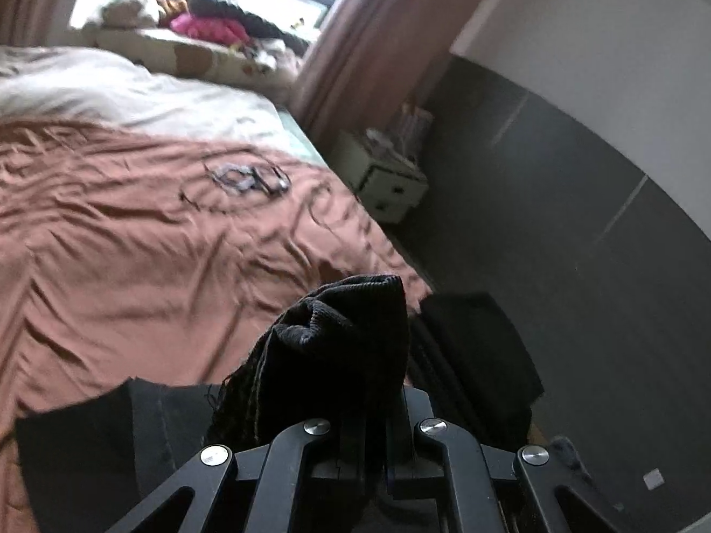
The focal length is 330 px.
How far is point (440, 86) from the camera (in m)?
1.659
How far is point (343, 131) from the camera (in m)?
1.580
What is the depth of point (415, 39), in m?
1.344
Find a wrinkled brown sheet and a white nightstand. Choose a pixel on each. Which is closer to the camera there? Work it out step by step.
Wrinkled brown sheet: at (145, 308), depth ~ 39.9 cm
White nightstand: at (388, 186), depth ~ 159.4 cm
Comparison: 39.9 < 159.4
Closer to the camera: wrinkled brown sheet
